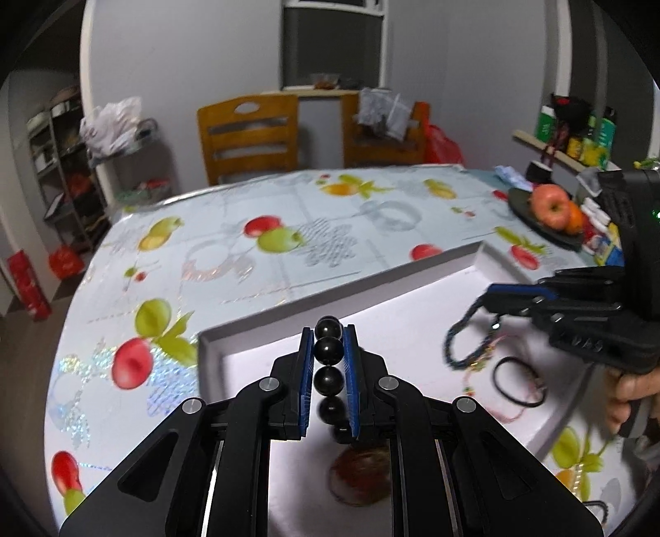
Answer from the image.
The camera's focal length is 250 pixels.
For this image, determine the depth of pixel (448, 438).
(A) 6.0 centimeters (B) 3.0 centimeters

A

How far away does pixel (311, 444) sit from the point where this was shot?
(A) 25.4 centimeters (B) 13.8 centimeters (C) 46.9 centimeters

B

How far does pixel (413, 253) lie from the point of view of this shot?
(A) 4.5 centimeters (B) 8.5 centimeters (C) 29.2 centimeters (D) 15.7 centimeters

C

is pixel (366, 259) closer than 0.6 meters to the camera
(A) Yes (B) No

A

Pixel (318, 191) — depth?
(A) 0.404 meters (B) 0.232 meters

A

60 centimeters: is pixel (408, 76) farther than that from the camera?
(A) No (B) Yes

B

